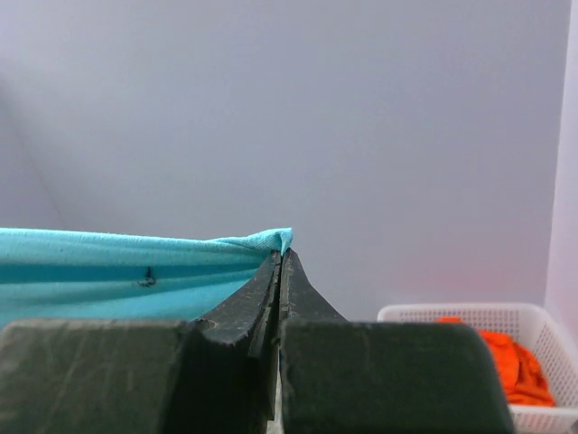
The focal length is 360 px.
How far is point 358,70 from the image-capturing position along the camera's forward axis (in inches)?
25.85

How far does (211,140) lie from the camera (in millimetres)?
783

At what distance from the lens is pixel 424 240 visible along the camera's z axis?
75.9 cm

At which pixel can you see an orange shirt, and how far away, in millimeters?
(511, 361), 702 millimeters

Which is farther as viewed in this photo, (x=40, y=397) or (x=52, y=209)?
(x=52, y=209)

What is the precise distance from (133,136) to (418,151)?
63.7 centimetres

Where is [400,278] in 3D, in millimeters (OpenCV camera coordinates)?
(237, 143, 809)

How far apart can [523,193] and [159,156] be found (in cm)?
77.8

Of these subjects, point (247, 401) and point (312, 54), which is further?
point (312, 54)

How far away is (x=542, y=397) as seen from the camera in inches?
24.99

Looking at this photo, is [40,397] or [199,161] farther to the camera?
[199,161]

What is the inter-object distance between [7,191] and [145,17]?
1.808 ft

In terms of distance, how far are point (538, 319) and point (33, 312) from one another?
85.7 centimetres

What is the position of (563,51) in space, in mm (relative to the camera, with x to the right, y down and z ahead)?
(436, -268, 575)

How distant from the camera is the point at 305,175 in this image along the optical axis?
30.12 inches

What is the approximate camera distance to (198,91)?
0.745 m

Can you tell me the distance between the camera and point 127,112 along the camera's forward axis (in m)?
0.803

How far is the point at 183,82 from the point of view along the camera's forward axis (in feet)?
2.439
